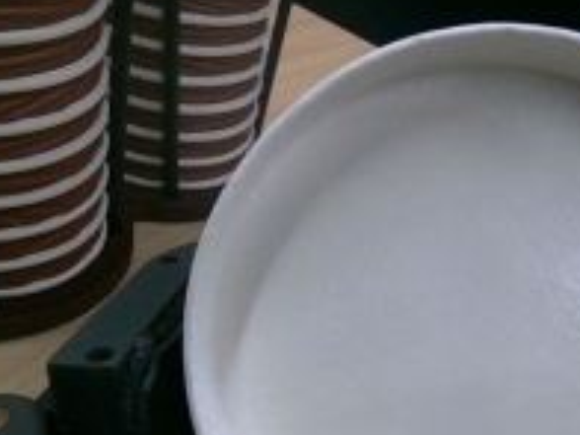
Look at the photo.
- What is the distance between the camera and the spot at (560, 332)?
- About 76 mm.
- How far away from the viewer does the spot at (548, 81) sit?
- About 80 mm.
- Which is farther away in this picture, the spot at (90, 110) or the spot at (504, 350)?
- The spot at (90, 110).
